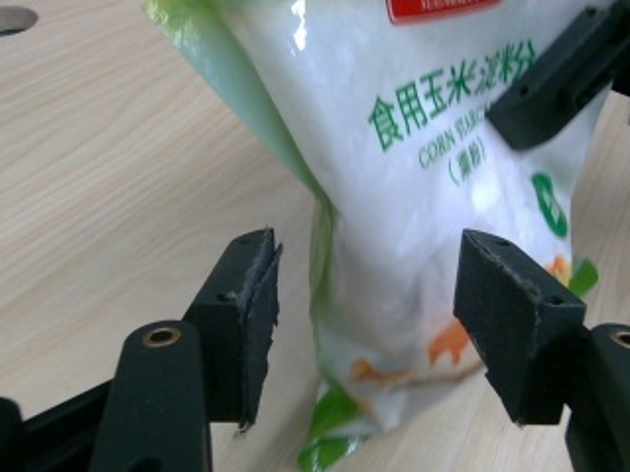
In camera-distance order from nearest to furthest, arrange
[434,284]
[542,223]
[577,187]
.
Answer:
[434,284] < [542,223] < [577,187]

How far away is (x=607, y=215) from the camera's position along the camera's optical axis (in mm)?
240

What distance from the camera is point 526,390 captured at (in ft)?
0.238

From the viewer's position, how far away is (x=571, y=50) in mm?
117

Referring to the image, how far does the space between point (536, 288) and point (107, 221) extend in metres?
0.202

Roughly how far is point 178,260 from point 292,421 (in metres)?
0.091

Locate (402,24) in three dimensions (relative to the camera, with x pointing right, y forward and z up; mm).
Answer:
(20, 97, 49)

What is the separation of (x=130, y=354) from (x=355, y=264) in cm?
5.8

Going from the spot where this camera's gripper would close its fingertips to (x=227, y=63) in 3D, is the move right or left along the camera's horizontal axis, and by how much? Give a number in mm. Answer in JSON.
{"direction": "left", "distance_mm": 33}

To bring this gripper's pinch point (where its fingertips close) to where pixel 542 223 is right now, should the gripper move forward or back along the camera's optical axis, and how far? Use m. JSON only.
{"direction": "forward", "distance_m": 0.023}

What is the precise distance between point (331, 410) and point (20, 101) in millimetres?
264

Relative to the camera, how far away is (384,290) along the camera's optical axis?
0.111m

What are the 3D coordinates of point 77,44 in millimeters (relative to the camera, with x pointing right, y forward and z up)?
(-171, 311, 139)

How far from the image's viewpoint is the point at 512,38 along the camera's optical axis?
4.57 inches

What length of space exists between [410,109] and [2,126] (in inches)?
10.05

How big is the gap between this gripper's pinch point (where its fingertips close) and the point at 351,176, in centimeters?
2.6

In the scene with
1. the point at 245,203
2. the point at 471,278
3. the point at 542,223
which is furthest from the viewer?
the point at 245,203

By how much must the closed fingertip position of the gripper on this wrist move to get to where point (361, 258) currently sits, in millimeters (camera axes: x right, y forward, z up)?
(-3, -6, 1)

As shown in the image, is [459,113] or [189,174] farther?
[189,174]

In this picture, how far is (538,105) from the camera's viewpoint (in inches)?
4.72

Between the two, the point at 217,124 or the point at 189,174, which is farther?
the point at 217,124

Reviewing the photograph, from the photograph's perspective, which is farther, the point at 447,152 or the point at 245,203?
the point at 245,203

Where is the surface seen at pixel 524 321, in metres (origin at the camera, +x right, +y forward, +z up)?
(0.036, 0.072, -0.015)

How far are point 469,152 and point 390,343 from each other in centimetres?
5.8

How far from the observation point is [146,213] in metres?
0.220

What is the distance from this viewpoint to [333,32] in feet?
0.290

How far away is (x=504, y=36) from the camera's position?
114 mm
